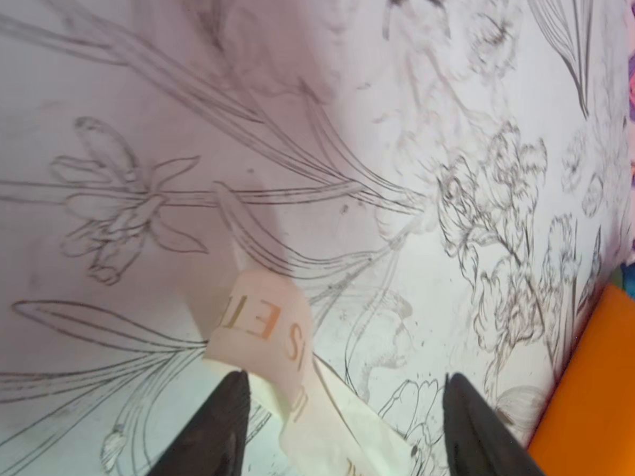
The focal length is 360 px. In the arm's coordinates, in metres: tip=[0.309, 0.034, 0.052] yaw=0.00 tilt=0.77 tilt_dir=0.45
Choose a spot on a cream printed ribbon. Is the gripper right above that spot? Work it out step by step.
Cream printed ribbon: pixel (341, 446)
Where the gripper would land: (290, 355)
Error right in the picture ~ 0.034 m
Error up in the picture ~ -0.061 m
Picture right, in the arm's axes = (cos(yaw), sin(yaw)) = (cos(0.00), sin(0.00)) = (1.000, 0.000)
Picture up, in the arm's axes = (-sin(yaw), cos(yaw)) = (0.000, 1.000)
Move = error right * picture right + error up * picture up = 0.034 * (1.000, 0.000) + (-0.061) * (0.000, 1.000) = (0.034, -0.061) m
Target = tip + move = (0.309, 0.034) + (0.034, -0.061) = (0.343, -0.027) m
Distance to move = sqrt(0.034**2 + (-0.061)**2) = 0.070 m
Lined up (within 0.02 m)? 0.070 >= 0.02, so no
